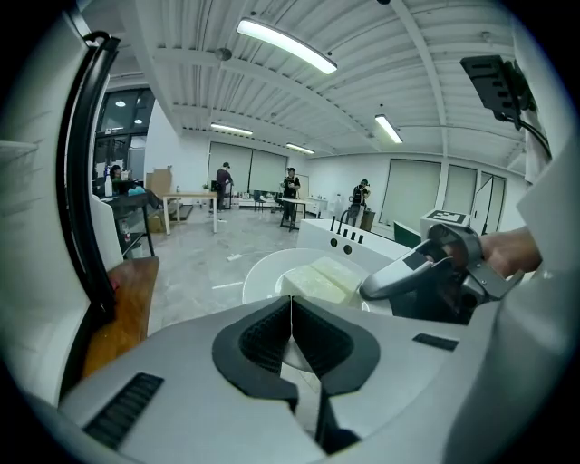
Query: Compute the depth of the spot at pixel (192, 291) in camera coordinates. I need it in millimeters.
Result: Approx. 1521 millimeters.
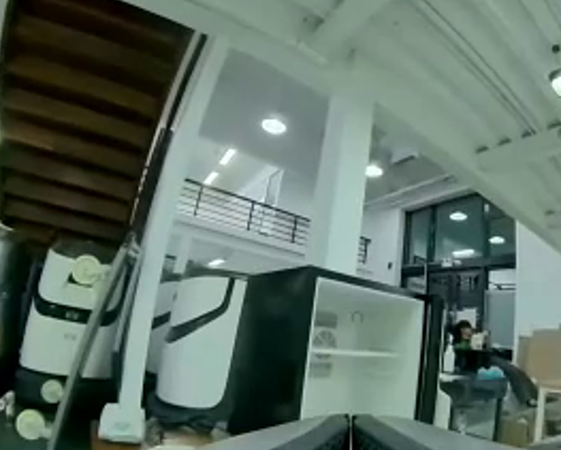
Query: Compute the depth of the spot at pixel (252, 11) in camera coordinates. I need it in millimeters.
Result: Approx. 2638 millimeters.
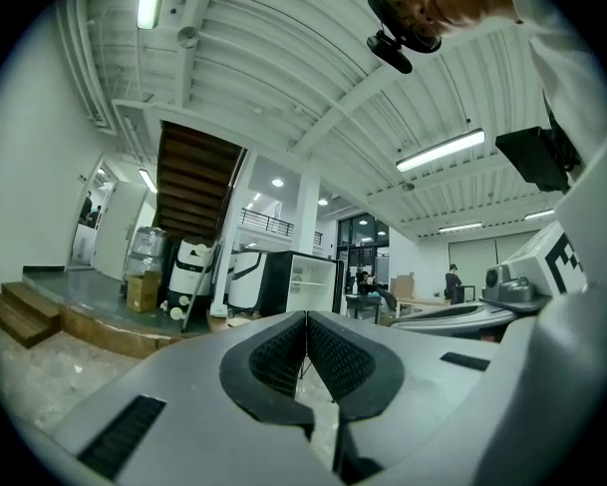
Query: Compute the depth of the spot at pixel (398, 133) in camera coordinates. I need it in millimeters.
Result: Approx. 2202 millimeters.
